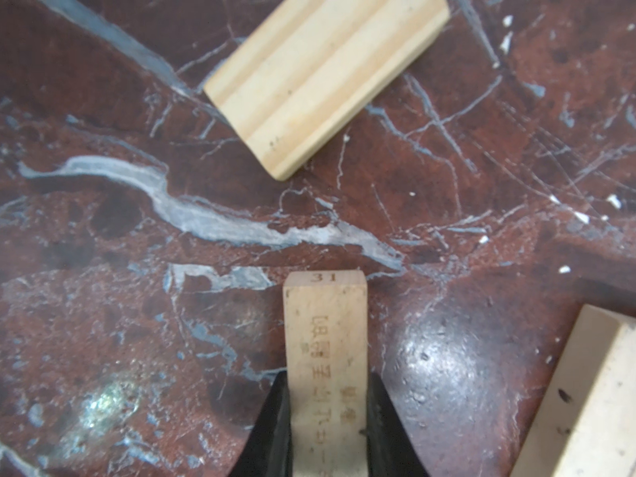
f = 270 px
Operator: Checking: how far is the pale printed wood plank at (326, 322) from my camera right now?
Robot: about 3.1 in
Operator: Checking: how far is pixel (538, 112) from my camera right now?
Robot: about 3.1 in
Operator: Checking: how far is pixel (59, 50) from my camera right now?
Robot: about 3.4 in
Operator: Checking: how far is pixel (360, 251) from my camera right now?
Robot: about 3.6 in
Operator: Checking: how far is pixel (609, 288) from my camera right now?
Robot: about 3.4 in
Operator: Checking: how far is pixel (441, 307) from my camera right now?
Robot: about 3.6 in
